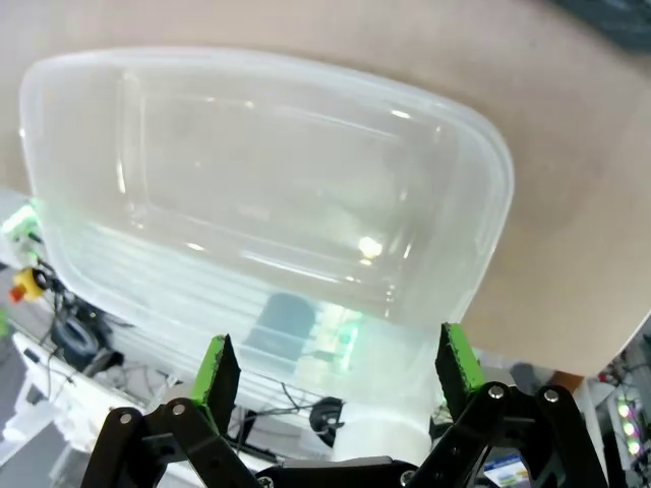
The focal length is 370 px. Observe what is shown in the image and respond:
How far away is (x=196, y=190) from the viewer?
0.316m

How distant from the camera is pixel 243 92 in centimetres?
25.9

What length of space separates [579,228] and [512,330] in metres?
0.116

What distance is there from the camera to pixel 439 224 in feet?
0.906

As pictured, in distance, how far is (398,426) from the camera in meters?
0.358

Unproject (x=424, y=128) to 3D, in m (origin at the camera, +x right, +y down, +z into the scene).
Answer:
(0.069, -0.086, 0.242)

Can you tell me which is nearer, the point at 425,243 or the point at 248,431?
the point at 425,243

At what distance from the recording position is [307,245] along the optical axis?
31.6cm

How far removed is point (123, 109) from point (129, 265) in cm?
18.7

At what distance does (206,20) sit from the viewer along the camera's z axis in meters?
0.234

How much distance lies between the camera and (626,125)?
19.5 cm

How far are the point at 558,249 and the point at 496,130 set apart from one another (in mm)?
112

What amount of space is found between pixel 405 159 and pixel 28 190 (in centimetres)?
47.6

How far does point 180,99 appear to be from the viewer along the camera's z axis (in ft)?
0.896

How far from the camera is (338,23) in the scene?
0.218 metres

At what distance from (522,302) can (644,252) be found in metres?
0.125

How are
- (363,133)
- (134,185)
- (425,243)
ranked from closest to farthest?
(363,133) → (425,243) → (134,185)

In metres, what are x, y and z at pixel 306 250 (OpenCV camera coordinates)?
(-0.017, -0.001, 0.320)

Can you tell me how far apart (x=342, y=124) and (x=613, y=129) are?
0.204m

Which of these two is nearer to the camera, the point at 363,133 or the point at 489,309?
the point at 363,133

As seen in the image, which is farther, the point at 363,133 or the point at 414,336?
the point at 414,336

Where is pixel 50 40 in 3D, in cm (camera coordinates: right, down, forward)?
(-29.0, -22.3, 26.3)

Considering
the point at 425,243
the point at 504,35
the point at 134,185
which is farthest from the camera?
the point at 134,185
